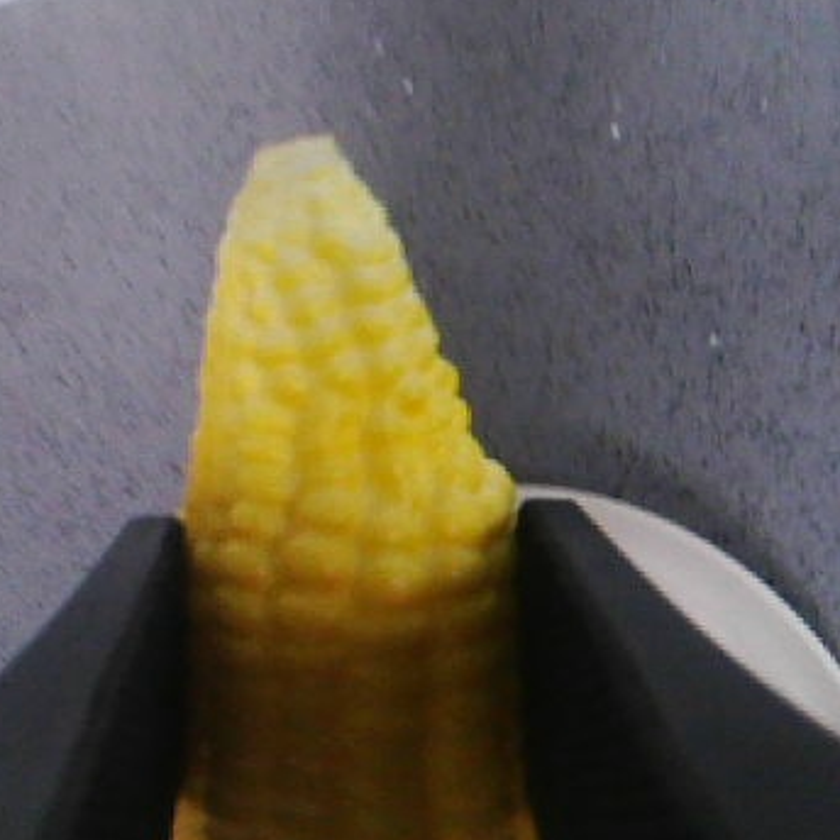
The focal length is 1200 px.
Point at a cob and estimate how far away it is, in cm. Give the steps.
Position in the image: (350, 794)
Opposite edges: (189, 529), (511, 529)
Apparent span = 511 - 189 = 322 px
Actual span ≈ 2.9 cm
Depth = focal length × actual span / apparent span = 1200 × 2.9 / 322 = 10.8 cm
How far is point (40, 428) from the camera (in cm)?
45.0
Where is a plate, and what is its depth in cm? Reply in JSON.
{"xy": [724, 599], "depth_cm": 34.2}
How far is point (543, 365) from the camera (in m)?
0.40
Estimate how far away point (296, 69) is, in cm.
46.4
